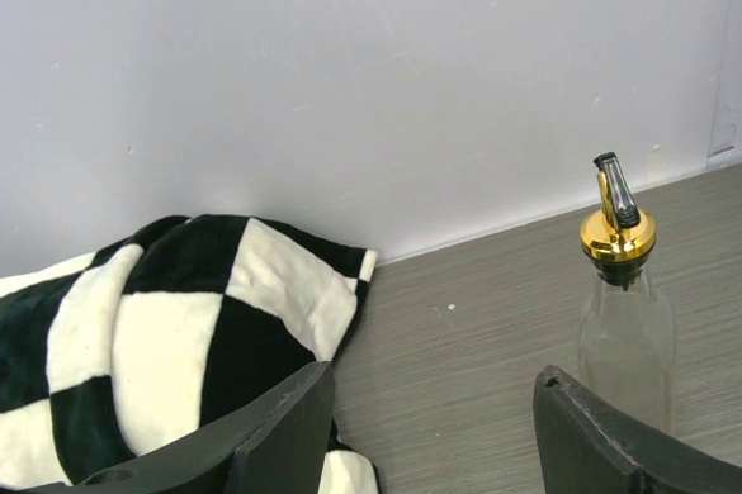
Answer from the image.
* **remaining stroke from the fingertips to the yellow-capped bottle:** 9.5 centimeters.
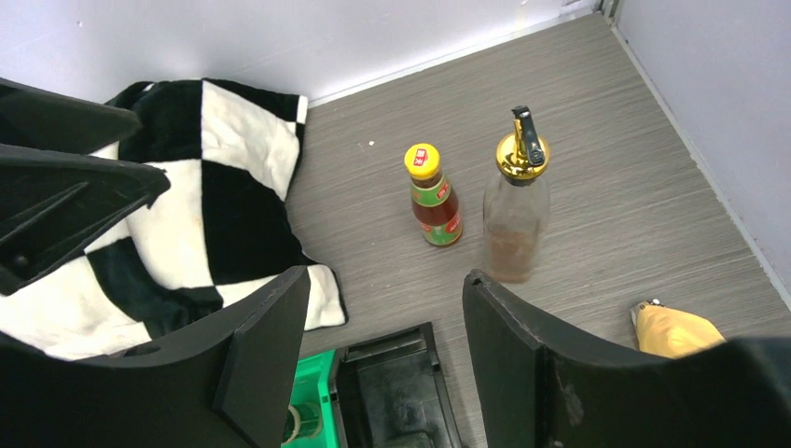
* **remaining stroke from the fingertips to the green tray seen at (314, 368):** 9.5 centimeters.
